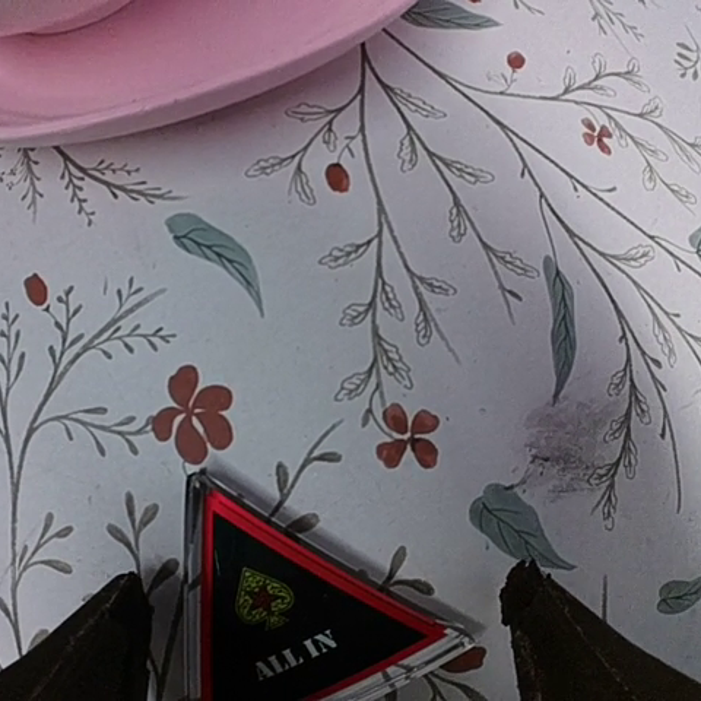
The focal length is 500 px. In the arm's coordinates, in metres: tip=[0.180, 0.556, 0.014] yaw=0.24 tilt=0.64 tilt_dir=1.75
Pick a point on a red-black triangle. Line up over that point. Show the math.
Red-black triangle: at (294, 628)
Spot straight below the gripper: (327, 602)
Error right in the image ≈ -0.007 m
Error up in the image ≈ -0.006 m
Image right, in the arm's axes = (cos(yaw), sin(yaw)) = (cos(0.24), sin(0.24)) = (0.971, 0.238)
Image up, in the arm's axes = (-sin(yaw), cos(yaw)) = (-0.238, 0.971)
Move = error right × image right + error up × image up = -0.007 × (0.971, 0.238) + (-0.006) × (-0.238, 0.971) = (-0.005, -0.007) m
New position = tip + move = (0.180, 0.556) + (-0.005, -0.007) = (0.175, 0.549) m
Distance to move = √((-0.005)² + (-0.007)²) = 0.009 m
Lined up to begin with (within 0.02 m)? 0.009 < 0.02, so yes
